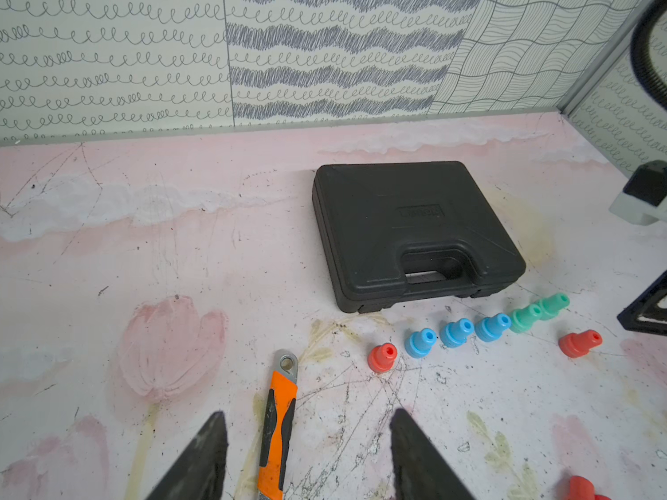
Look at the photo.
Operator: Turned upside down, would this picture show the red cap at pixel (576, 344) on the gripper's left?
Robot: yes
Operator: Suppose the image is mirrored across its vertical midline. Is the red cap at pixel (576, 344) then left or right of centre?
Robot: left
